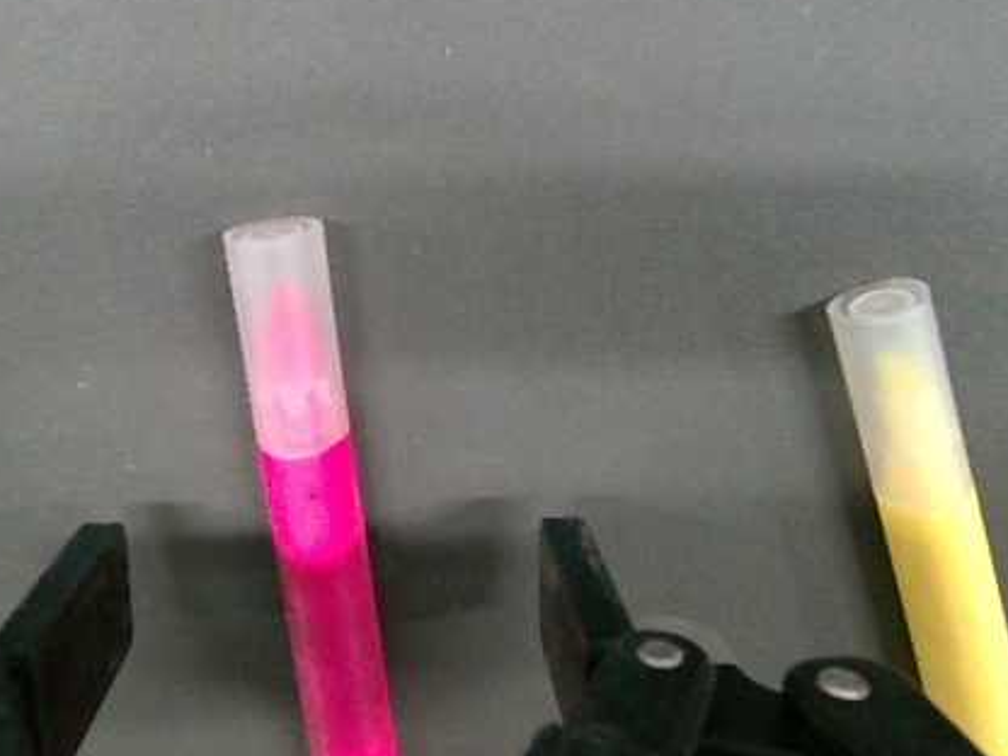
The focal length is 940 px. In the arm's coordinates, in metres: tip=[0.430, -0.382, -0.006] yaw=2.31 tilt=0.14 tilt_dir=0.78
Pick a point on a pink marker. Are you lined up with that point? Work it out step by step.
Pink marker: pixel (311, 527)
Going straight down, the gripper lands at: (336, 600)
Offset right in the picture ≈ -0.002 m
Offset up in the picture ≈ 0.021 m
Picture right, in the arm's axes = (cos(yaw), sin(yaw)) = (cos(2.31), sin(2.31)) = (-0.674, 0.739)
Picture up, in the arm's axes = (-sin(yaw), cos(yaw)) = (-0.739, -0.674)
Move = offset right × picture right + offset up × picture up = -0.002 × (-0.674, 0.739) + 0.021 × (-0.739, -0.674) = (-0.014, -0.016) m
New position = tip + move = (0.430, -0.382) + (-0.014, -0.016) = (0.416, -0.398) m
Distance to move = √((-0.014)² + (-0.016)²) = 0.021 m
Lined up (within 0.02 m)? 0.021 ≥ 0.02, so no
